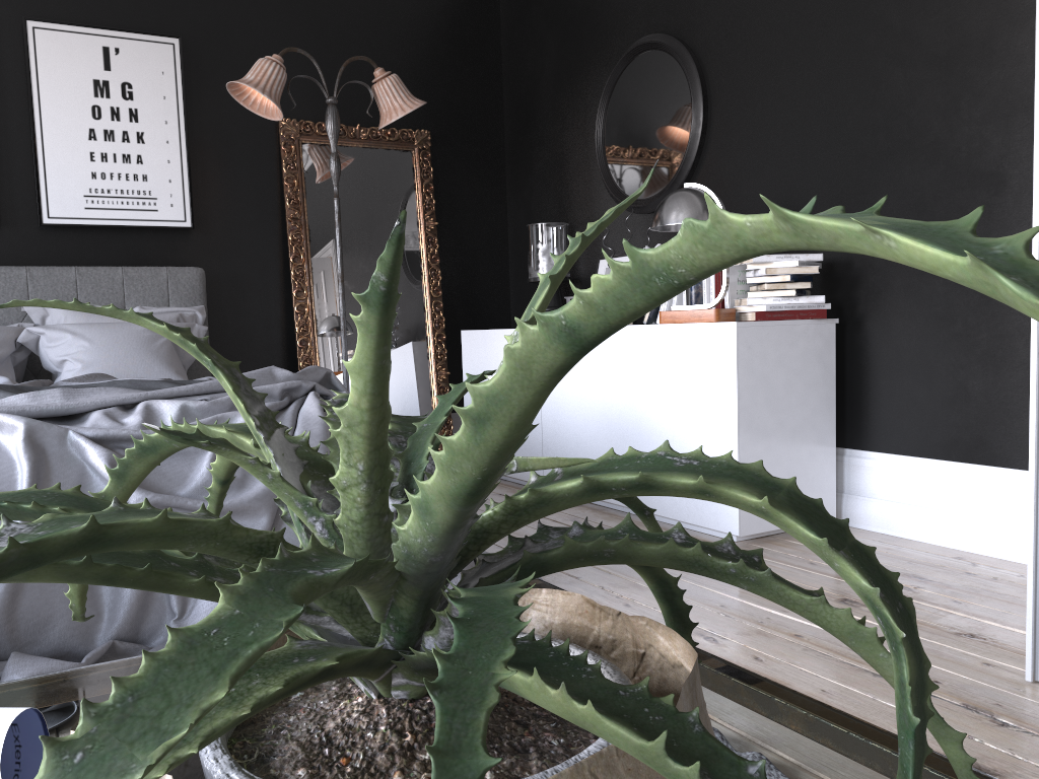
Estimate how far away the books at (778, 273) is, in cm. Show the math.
Edge pixels: (745, 274), (819, 270)
Physical span: about 31.2 cm
Span in the image = sqrt((819 - 745)^2 + (274 - 270)^2) = 74 px
Focal length: about 900 px
Depth = focal length * physical span / span in the image = 900 * 31.2 / 74 = 379.5 cm
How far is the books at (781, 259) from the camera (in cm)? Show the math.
Edge pixels: (739, 263), (823, 259)
Physical span: about 35.2 cm
Span in the image = sqrt((823 - 739)^2 + (263 - 259)^2) = 84 px
Depth = focal length * physical span / span in the image = 900 * 35.2 / 84 = 377.1 cm
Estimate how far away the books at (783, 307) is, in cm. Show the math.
Edge pixels: (735, 306), (830, 306)
Physical span: about 39.5 cm
Span in the image = 830 - 735 = 95 px
Depth = focal length * physical span / span in the image = 900 * 39.5 / 95 = 374.2 cm
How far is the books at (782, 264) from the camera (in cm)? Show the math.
Edge pixels: (744, 264), (821, 262)
Physical span: about 32.7 cm
Span in the image = sqrt((821 - 744)^2 + (264 - 262)^2) = 77 px
Depth = focal length * physical span / span in the image = 900 * 32.7 / 77 = 382.2 cm
